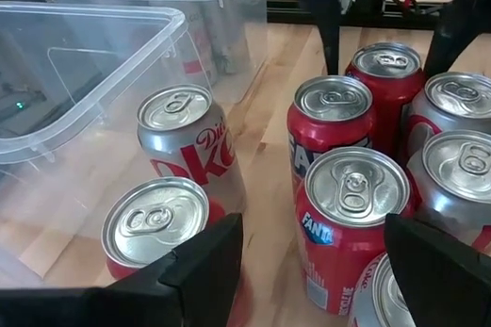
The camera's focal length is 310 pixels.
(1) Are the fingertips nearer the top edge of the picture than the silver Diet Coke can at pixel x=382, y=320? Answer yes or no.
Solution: yes
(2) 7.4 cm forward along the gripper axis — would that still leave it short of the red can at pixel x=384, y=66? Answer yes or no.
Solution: yes
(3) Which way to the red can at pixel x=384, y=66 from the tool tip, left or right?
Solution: right
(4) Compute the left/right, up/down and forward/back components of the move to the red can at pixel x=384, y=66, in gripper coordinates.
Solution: right: 6.3 cm, up: 5.2 cm, forward: 15.0 cm
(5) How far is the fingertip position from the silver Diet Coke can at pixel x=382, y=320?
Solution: 4.6 cm
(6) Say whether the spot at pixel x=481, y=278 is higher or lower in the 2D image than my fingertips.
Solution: lower
